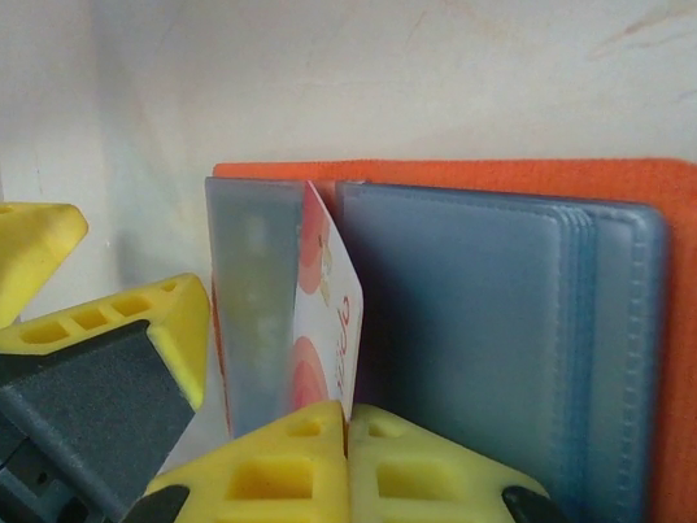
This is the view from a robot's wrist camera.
What is the distance between the camera and the pale red-dot credit card at (329, 312)? Answer: 10.3 cm
What's the front-to-back distance from the open card holder at (692, 325) to the spot at (531, 77), relative to the camera? Answer: 2.2 cm
how far away is the spot at (103, 226) from the camera in this shot Answer: 27.8 cm
distance from camera to the spot at (225, 325)? Answer: 17.7 cm
